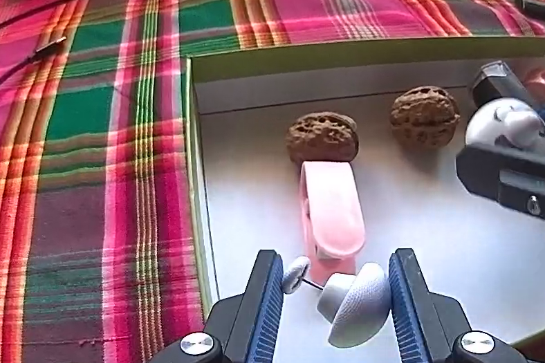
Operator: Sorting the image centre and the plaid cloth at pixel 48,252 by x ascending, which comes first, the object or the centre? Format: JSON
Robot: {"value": "the object"}
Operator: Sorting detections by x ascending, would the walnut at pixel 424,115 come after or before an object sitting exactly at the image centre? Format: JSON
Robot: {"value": "after"}
